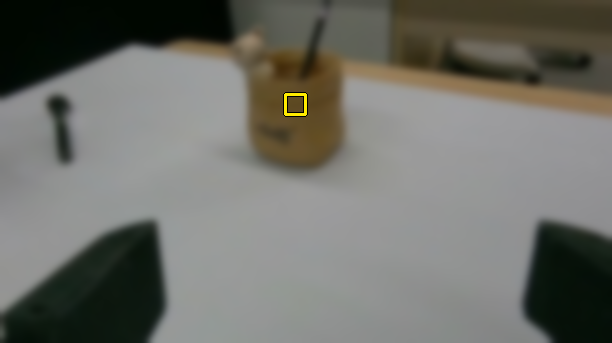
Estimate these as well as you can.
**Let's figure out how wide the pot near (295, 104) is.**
0.075 m

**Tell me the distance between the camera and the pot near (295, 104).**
0.300 m

